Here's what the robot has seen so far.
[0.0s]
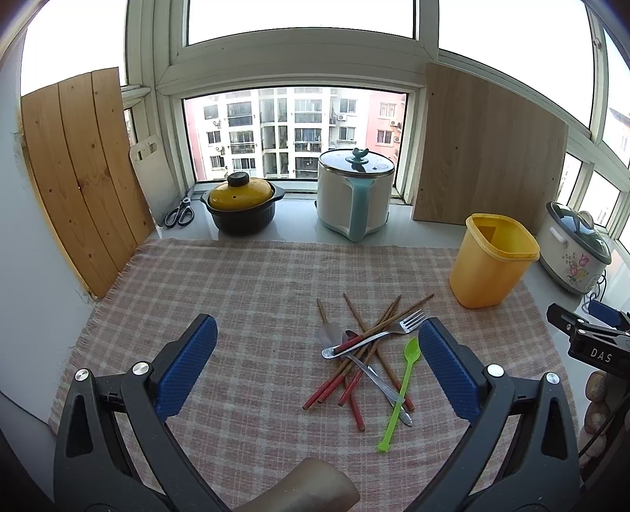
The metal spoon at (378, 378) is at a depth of 270 millimeters.
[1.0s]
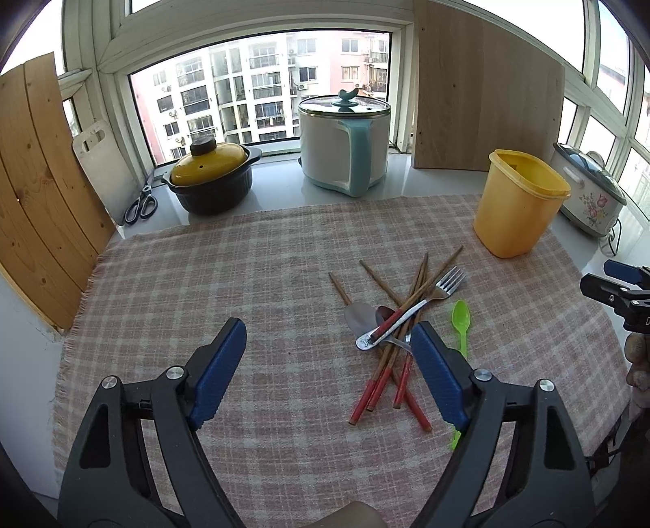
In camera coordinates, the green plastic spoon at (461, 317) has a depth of 260 millimeters.
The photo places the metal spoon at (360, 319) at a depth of 275 millimeters.
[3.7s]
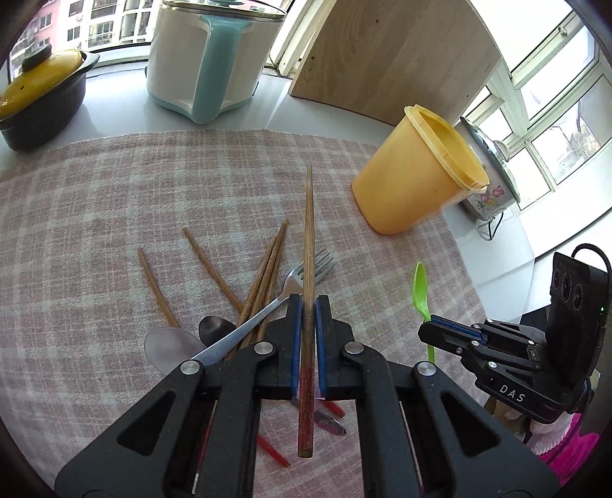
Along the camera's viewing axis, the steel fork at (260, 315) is 174 millimeters out.
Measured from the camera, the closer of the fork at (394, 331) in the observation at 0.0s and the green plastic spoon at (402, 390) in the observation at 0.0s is the green plastic spoon.
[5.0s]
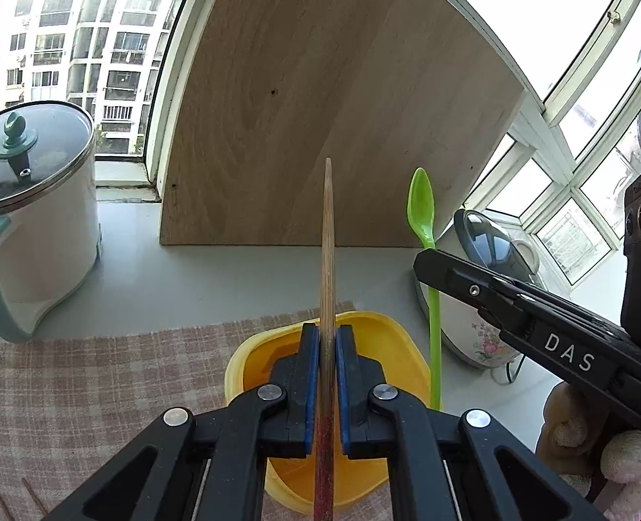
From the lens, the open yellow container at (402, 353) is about 224 millimeters away.
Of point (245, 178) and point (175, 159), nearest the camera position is point (175, 159).
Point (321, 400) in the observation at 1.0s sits 214 millimeters from the camera.
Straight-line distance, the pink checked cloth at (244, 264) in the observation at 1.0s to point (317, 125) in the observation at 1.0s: 246 millimeters.
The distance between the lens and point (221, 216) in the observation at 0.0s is 477 millimeters.
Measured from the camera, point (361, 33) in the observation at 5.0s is 254 millimeters away.
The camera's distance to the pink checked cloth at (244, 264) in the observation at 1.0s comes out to 333 millimeters.
